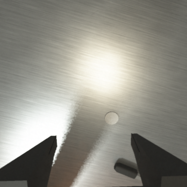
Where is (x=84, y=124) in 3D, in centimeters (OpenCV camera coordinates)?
(-1.5, 5.2, 31.7)

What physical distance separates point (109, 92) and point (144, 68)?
0.216ft

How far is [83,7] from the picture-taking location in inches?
10.26

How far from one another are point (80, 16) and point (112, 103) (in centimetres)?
14.0

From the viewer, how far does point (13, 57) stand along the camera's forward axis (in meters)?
0.28

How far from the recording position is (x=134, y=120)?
315 millimetres

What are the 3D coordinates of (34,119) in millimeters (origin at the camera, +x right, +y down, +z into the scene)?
(-98, 43, 314)

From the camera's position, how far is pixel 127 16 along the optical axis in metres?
0.26

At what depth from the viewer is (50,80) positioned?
29.4cm

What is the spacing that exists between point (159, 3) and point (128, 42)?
2.66 inches

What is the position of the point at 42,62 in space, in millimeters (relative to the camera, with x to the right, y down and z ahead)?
(-78, -48, 285)

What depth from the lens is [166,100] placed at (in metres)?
0.30

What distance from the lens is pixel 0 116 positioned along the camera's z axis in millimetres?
313

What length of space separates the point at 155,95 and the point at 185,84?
0.165 feet

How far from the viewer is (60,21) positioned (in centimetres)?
26.6

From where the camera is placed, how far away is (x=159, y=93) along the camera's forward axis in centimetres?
30.0
